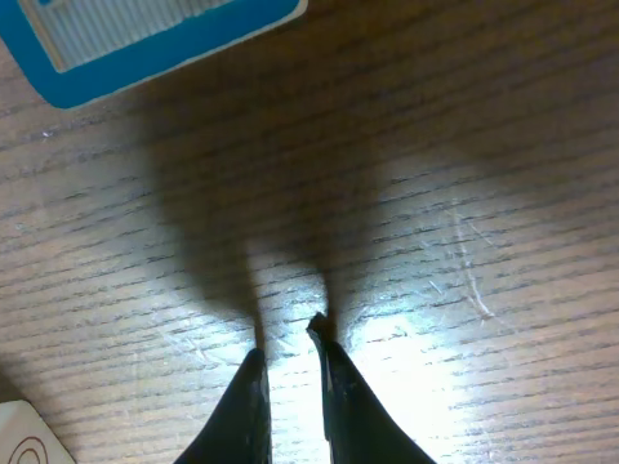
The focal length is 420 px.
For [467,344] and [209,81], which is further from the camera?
[467,344]

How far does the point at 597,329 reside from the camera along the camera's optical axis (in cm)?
9.5

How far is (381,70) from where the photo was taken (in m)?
0.07

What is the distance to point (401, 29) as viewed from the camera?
0.07m

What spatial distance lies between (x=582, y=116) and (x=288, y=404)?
8.8 cm

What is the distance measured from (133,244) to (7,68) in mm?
38

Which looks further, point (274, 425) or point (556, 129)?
point (274, 425)

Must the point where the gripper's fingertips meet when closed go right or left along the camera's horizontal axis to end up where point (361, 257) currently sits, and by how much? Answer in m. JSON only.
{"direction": "right", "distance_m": 0.017}

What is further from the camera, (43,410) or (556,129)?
(43,410)

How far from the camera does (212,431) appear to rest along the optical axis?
0.203 ft

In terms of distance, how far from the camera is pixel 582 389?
103mm

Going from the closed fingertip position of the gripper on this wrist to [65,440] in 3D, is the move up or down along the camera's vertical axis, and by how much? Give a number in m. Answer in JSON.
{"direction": "down", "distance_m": 0.025}

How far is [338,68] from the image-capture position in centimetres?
7.0

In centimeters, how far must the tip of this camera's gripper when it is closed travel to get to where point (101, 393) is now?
5.0

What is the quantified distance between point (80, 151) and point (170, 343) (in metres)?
0.05

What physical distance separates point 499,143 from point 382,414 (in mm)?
50

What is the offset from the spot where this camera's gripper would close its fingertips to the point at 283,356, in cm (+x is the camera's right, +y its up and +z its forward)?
(0.0, 0.5, 0.4)

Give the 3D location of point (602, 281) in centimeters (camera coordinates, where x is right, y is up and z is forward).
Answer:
(6.0, -1.0, 8.9)

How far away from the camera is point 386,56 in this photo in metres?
0.07

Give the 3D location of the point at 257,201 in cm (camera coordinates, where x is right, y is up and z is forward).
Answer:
(-1.0, 0.6, 8.1)

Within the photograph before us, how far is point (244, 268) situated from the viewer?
3.45 inches

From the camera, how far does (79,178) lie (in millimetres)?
78

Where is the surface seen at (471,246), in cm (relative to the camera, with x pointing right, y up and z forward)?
(3.2, -0.3, 8.5)

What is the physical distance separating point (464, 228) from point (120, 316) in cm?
7.7

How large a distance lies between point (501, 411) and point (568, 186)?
60mm
